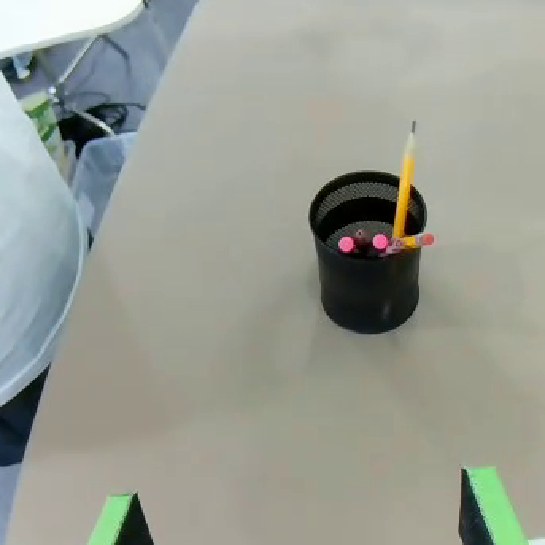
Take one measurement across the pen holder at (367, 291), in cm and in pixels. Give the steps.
Real size ≈ 12.5 cm
Opposite edges: (355, 174), (379, 332)
Apparent size = √((379 - 355)² + (332 - 174)²) = 160 px
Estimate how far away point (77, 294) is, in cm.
51.8
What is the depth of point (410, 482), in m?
0.397
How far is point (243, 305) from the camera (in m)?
0.488
